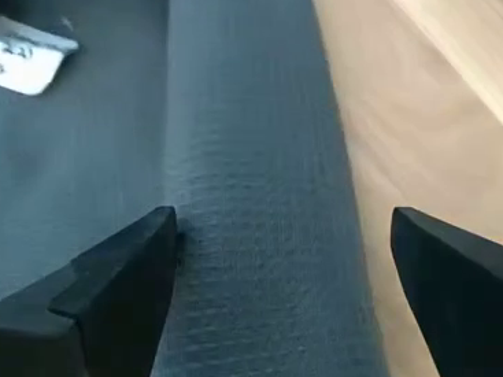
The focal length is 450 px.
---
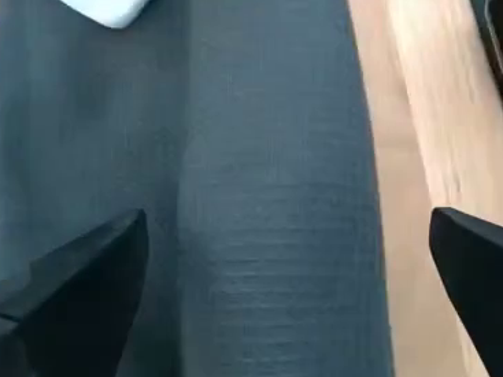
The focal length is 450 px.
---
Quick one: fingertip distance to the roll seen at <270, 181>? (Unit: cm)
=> 2
